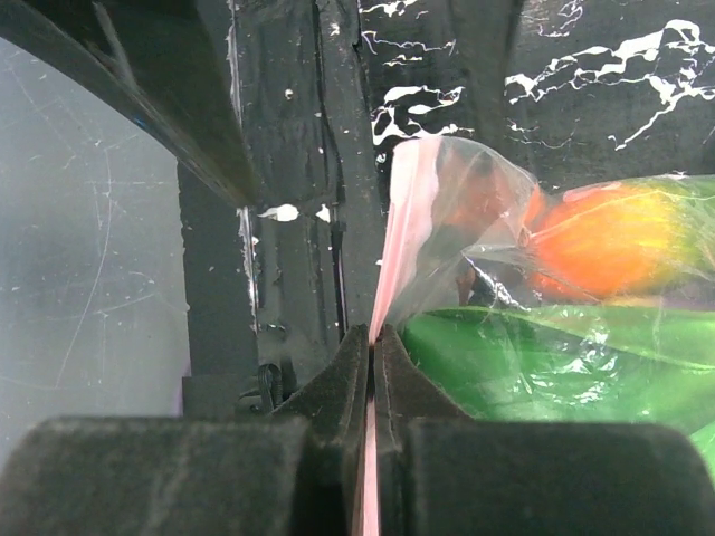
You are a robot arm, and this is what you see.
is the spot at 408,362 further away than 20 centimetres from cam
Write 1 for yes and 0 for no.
0
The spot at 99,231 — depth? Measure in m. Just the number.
0.396
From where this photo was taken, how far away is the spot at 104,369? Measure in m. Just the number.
0.387
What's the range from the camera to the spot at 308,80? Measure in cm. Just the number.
36.3
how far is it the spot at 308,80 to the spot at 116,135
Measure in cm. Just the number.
16.5
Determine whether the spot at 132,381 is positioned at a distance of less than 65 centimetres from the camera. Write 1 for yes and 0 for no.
1
